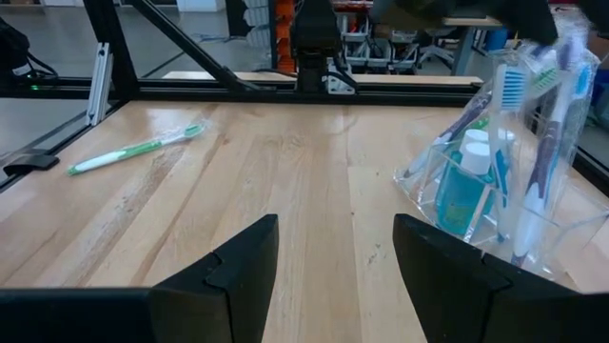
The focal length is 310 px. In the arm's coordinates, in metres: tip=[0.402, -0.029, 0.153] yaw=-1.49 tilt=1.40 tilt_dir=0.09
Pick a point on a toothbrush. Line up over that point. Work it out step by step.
Toothbrush: pixel (124, 153)
Where the gripper would land: below the picture
Gap right in the picture ≈ -0.268 m
Gap up in the picture ≈ 0.297 m
Picture right, in the arm's axes = (cos(yaw), sin(yaw)) = (cos(-1.49), sin(-1.49)) = (0.081, -0.997)
Picture up, in the arm's axes = (-sin(yaw), cos(yaw)) = (0.997, 0.081)
Move = gap right × picture right + gap up × picture up = -0.268 × (0.081, -0.997) + 0.297 × (0.997, 0.081) = (0.274, 0.291) m
Goal = tip + move = (0.402, -0.029) + (0.274, 0.291) = (0.676, 0.262) m
Length of the move = √(0.274² + 0.291²) = 0.400 m
Lined up to begin with (within 0.02 m)? 0.400 ≥ 0.02, so no
